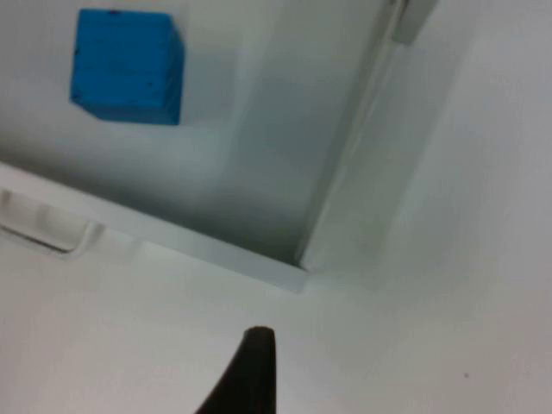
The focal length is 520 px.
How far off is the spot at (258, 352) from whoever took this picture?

9.9 centimeters

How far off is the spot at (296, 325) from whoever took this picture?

30.4 centimeters

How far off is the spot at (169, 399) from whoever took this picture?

30.3 centimeters

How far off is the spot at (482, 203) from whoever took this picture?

30.6 centimeters

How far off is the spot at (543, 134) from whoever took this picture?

31.1 centimeters

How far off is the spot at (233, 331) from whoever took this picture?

30.4 centimeters

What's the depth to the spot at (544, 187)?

30.9 centimeters

